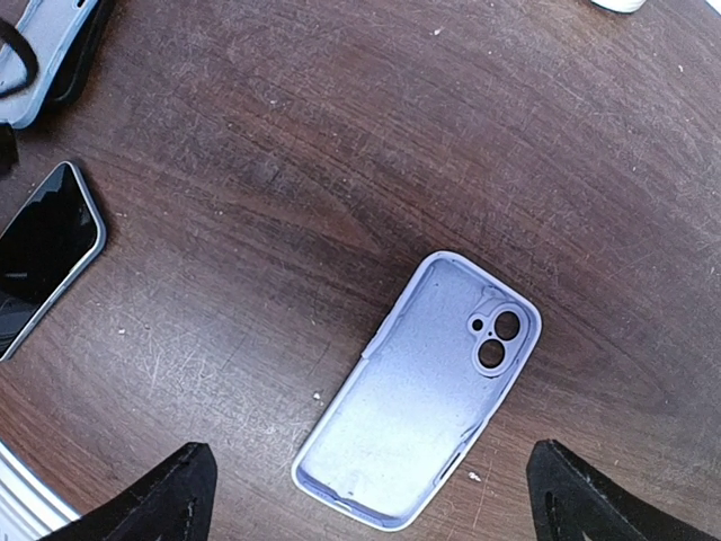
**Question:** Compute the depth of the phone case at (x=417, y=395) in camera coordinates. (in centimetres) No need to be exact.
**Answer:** 19

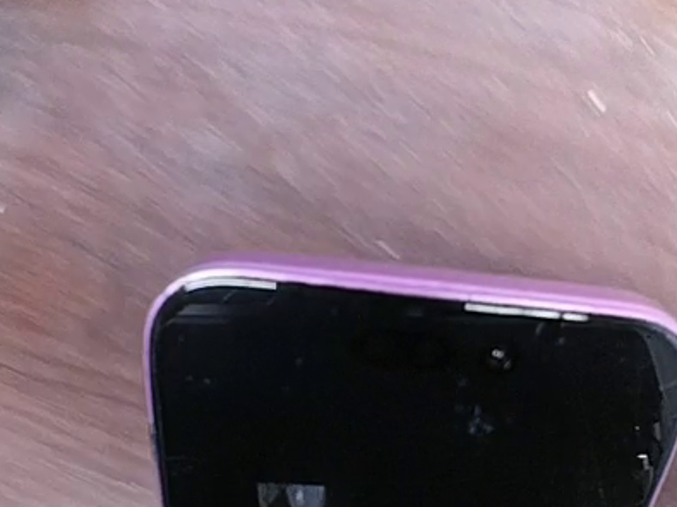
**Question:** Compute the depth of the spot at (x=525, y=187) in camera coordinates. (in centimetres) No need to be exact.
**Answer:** 20

